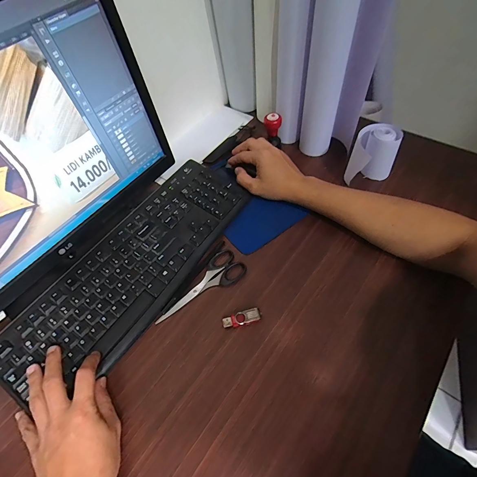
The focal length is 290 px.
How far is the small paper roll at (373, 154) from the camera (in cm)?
51.6
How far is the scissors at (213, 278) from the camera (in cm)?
43.8
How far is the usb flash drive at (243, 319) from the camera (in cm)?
40.4
